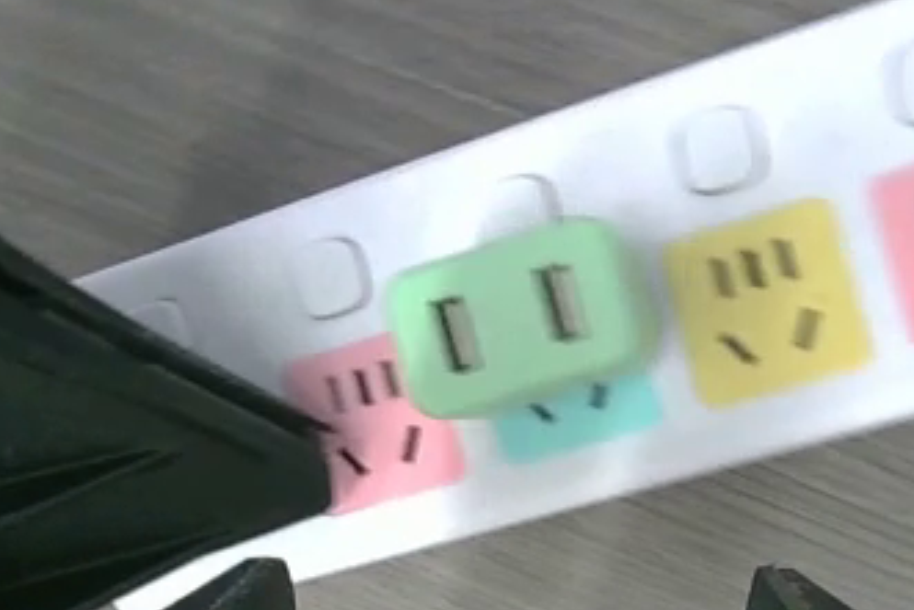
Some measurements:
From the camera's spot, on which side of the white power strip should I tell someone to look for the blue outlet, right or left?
Left.
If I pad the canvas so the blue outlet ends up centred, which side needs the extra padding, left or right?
Right.
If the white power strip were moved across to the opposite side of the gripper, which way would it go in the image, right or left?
Left.
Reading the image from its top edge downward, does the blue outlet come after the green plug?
Yes.
